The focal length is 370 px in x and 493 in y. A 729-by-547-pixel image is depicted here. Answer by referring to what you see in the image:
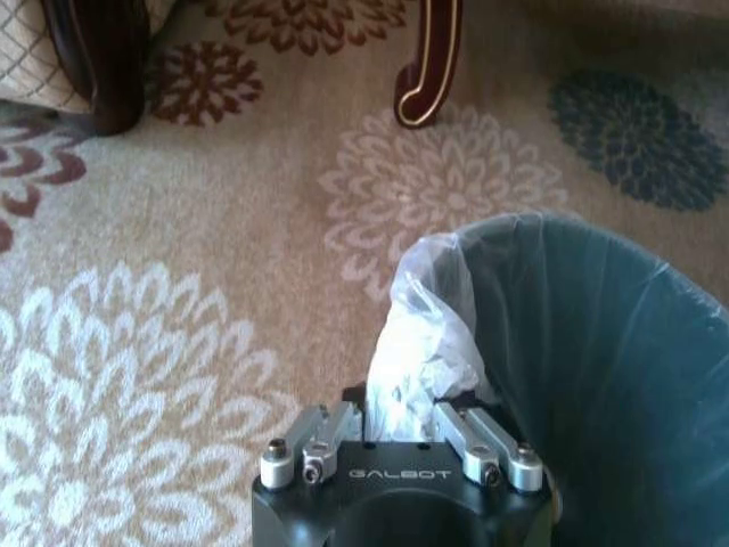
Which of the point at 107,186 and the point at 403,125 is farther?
the point at 403,125

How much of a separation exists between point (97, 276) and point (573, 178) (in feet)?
2.510

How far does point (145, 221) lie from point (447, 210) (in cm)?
45.0

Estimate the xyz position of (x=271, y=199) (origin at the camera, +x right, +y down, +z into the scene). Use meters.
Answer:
(-0.149, -0.086, 0.566)

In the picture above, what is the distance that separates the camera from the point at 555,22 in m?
0.993

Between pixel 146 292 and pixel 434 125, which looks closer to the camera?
pixel 146 292

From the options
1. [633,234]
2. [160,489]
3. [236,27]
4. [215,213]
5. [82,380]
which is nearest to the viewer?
[160,489]

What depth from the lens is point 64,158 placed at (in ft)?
1.820

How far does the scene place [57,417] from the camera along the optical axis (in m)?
0.384

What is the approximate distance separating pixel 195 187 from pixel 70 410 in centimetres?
27.4

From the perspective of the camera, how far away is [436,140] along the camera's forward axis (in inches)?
27.06

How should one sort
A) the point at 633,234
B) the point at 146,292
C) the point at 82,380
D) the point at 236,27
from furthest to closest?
the point at 236,27
the point at 633,234
the point at 146,292
the point at 82,380

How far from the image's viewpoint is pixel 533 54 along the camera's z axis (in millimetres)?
889

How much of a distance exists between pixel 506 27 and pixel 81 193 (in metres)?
0.949

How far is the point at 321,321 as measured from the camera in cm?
47.6

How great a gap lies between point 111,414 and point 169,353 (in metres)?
0.071

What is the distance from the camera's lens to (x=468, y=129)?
2.345 feet

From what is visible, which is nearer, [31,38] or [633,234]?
[31,38]

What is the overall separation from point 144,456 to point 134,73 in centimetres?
46.8

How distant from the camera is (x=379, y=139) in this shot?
66.8 centimetres

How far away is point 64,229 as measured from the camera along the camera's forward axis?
0.495 metres

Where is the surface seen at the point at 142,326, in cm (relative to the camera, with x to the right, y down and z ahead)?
(-27.2, 4.7, 44.3)

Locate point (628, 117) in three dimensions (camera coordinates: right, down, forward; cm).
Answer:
(56.6, -25.6, 80.3)
